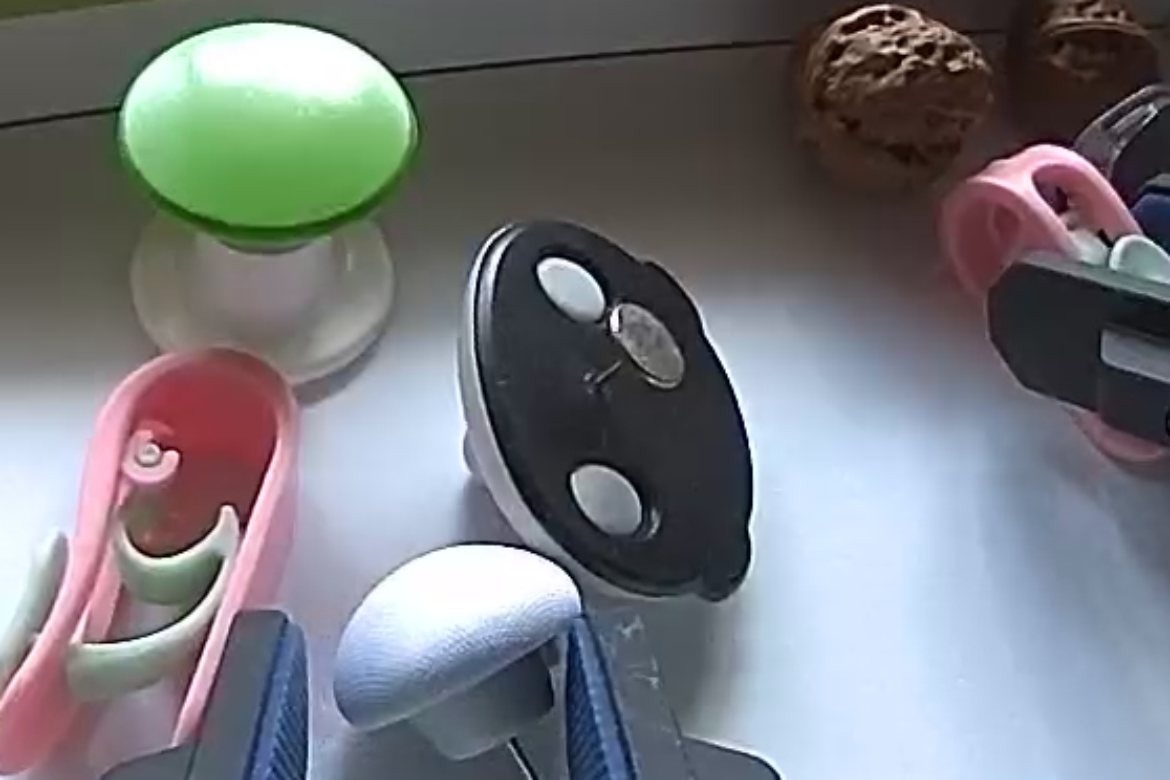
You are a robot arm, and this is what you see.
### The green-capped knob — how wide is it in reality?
3.3 centimeters

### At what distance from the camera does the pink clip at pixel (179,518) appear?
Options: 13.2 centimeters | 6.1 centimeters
13.2 centimeters

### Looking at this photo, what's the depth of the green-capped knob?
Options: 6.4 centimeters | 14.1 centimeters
14.1 centimeters

